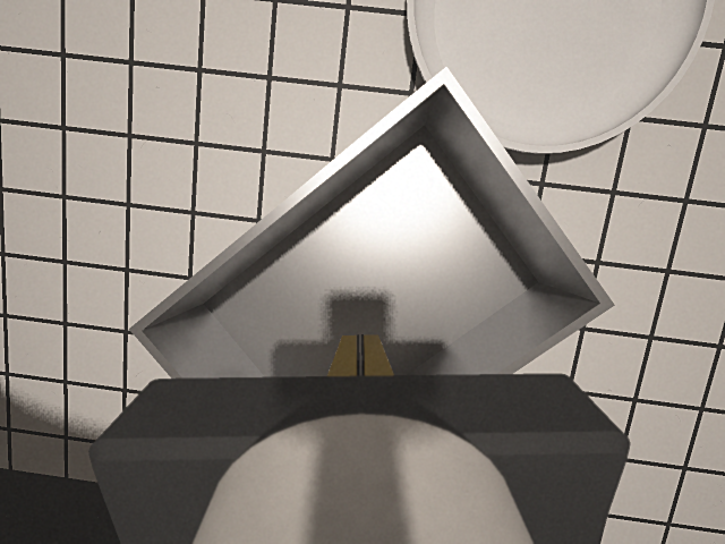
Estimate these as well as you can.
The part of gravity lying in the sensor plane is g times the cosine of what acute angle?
Approximately 82 degrees
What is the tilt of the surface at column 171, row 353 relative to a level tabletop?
Approximately 90 degrees
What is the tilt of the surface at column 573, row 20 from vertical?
Approximately 90 degrees
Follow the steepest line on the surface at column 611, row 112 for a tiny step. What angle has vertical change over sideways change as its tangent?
Approximately 29 degrees
